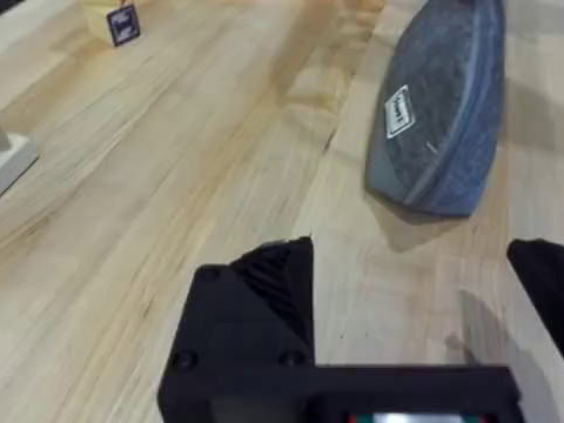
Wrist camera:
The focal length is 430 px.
nearer the camera? point [81, 381] or point [46, 239]
Reply in plain English.
Point [81, 381] is closer to the camera.

Can you tell me whether point [237, 150] or point [403, 270] is closer to the camera? Reply in plain English.
That would be point [403, 270].

Camera-to-point [336, 262] range? Reply in plain English.
Point [336, 262] sits about 255mm away.

How far is point [538, 230] from me, looking through this camera? Reply in plain English.
Its depth is about 278mm.

What depth does the camera see point [402, 346] at? Reply in plain English.
Point [402, 346] sits about 224mm away.

